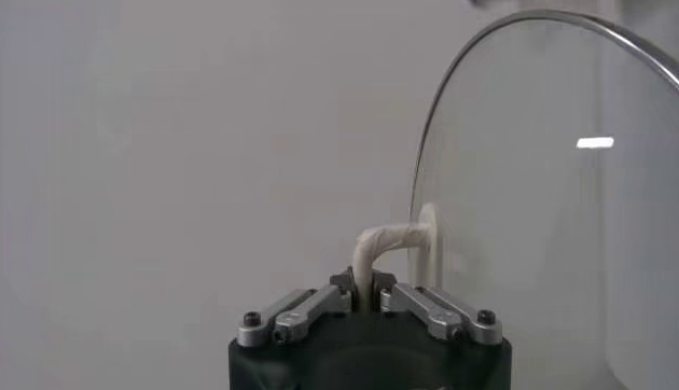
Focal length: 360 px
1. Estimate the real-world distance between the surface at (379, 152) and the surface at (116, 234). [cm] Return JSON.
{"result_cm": 48.9}
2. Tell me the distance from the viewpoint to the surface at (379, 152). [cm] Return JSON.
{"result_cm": 57.8}
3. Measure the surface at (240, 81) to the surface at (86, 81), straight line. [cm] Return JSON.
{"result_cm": 28.0}
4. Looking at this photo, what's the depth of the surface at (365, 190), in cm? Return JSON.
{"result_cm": 58.5}
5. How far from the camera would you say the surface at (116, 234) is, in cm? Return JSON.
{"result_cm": 63.2}
